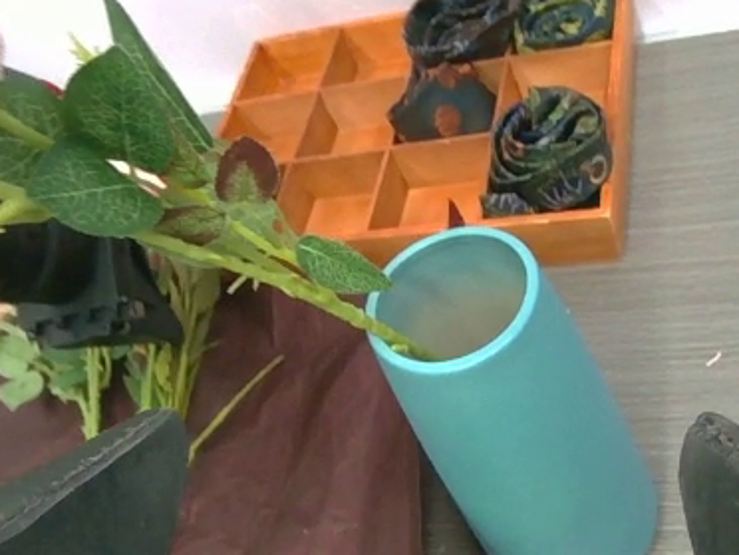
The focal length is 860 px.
If the hand sits mid-frame, which side of it, right or left, has less room to spare because of the teal vase?
a) left b) right
b)
In the picture, is moving to the teal vase from the centre a move away from or towards the right edge?
a) towards b) away from
a)
